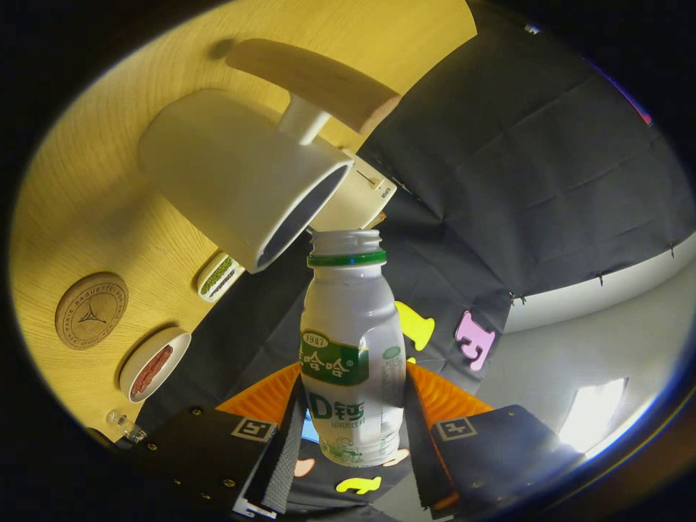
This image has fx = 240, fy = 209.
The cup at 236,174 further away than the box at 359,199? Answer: no
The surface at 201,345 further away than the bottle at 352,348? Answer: yes
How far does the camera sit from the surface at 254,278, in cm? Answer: The camera is 79.6 cm from the surface at 254,278.
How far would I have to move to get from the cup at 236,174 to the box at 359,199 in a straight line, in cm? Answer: Best guess: 55.4 cm.
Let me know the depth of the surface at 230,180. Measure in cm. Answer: About 9.8 cm.
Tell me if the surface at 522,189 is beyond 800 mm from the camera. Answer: yes
